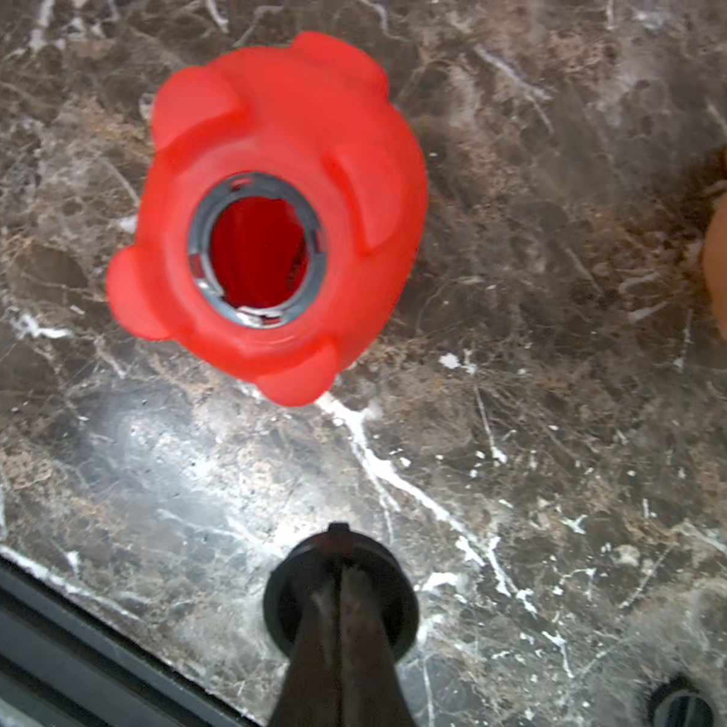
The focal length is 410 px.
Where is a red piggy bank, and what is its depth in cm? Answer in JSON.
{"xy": [283, 114], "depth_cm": 11.8}
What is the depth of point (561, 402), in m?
0.23
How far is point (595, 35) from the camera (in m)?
0.22
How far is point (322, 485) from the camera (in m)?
0.23
